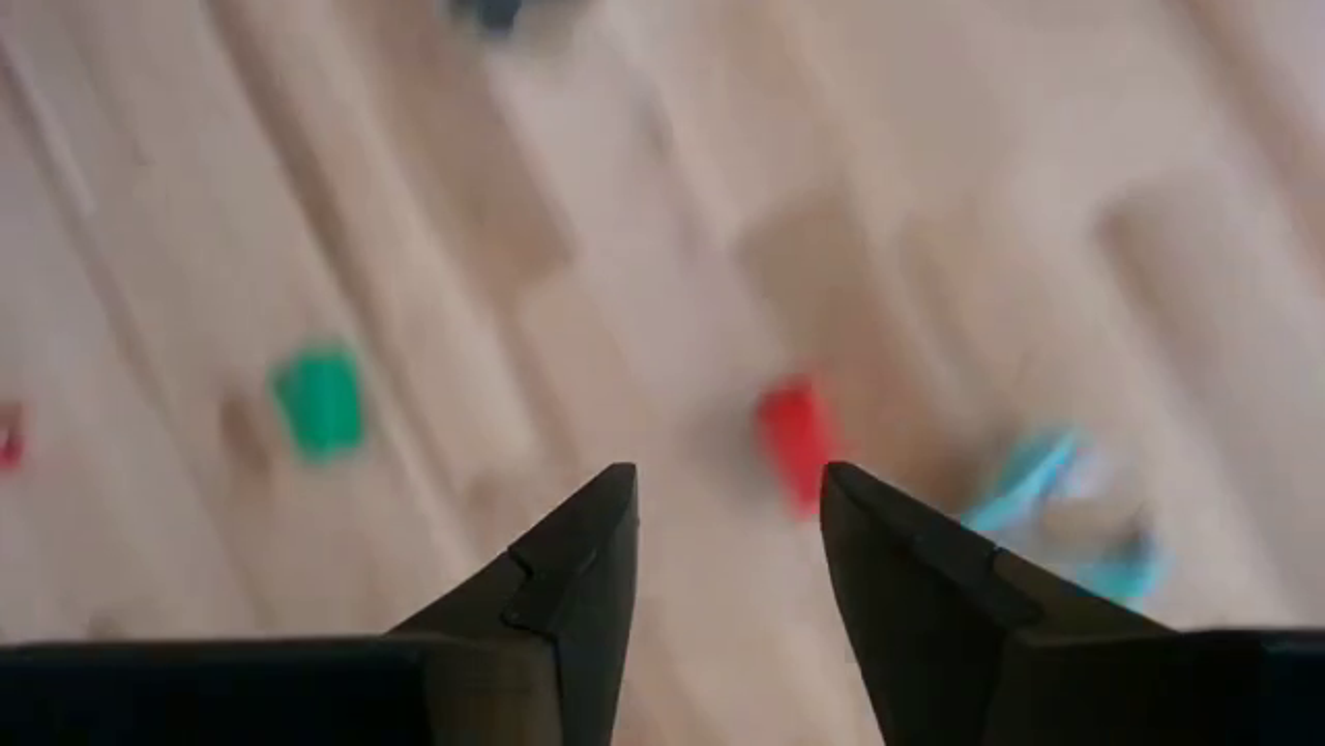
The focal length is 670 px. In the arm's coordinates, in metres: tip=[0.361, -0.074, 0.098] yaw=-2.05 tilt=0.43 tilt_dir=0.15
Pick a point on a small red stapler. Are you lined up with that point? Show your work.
Small red stapler: at (791, 438)
Where the gripper would land: (790, 434)
Offset right in the image ≈ 0.000 m
Offset up in the image ≈ -0.001 m
Image right, in the arm's axes = (cos(yaw), sin(yaw)) = (cos(-2.05), sin(-2.05)) = (-0.461, -0.887)
Image up, in the arm's axes = (-sin(yaw), cos(yaw)) = (0.887, -0.461)
Move = offset right × image right + offset up × image up = 0.000 × (-0.461, -0.887) + (-0.001) × (0.887, -0.461) = (-0.001, 0.000) m
Goal = tip + move = (0.361, -0.074) + (-0.001, 0.000) = (0.360, -0.074) m
Distance to move = √((-0.001)² + 0.000²) = 0.001 m
Lined up (within 0.02 m)? 0.001 < 0.02, so yes
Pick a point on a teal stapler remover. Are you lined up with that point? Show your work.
Teal stapler remover: at (1021, 485)
Where the gripper would land: (790, 434)
Offset right in the image ≈ 0.064 m
Offset up in the image ≈ -0.014 m
Image right, in the arm's axes = (cos(yaw), sin(yaw)) = (cos(-2.05), sin(-2.05)) = (-0.461, -0.887)
Image up, in the arm's axes = (-sin(yaw), cos(yaw)) = (0.887, -0.461)
Move = offset right × image right + offset up × image up = 0.064 × (-0.461, -0.887) + (-0.014) × (0.887, -0.461) = (-0.042, -0.050) m
Goal = tip + move = (0.361, -0.074) + (-0.042, -0.050) = (0.319, -0.124) m
Distance to move = √((-0.042)² + (-0.050)²) = 0.065 m
Lined up (within 0.02 m)? 0.065 ≥ 0.02, so no
